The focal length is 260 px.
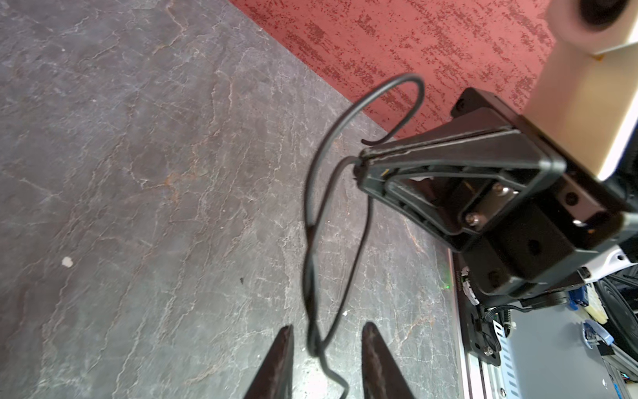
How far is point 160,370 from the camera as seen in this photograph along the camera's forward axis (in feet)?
0.659

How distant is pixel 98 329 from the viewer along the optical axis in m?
0.193

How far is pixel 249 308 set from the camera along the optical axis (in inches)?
9.91

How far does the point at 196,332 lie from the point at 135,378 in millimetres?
44

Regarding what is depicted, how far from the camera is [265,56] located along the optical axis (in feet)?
1.465

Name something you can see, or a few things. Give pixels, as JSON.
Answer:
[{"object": "cable", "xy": [308, 279]}]

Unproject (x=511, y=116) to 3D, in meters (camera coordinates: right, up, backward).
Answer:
(0.103, 0.042, -0.136)

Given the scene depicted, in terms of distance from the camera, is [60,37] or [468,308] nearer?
[60,37]

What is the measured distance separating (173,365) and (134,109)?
0.232 meters

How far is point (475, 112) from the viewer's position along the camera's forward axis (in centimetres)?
13.8

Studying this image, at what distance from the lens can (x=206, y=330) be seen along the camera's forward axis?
227mm

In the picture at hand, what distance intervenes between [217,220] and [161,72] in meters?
0.189

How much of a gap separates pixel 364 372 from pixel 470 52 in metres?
0.573

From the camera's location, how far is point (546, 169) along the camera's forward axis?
0.112 meters

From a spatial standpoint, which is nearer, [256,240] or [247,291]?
[247,291]

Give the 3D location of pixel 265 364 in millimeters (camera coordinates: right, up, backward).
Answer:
(-15, -43, -77)

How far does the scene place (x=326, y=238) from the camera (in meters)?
0.338

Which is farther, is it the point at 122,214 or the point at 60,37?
the point at 60,37
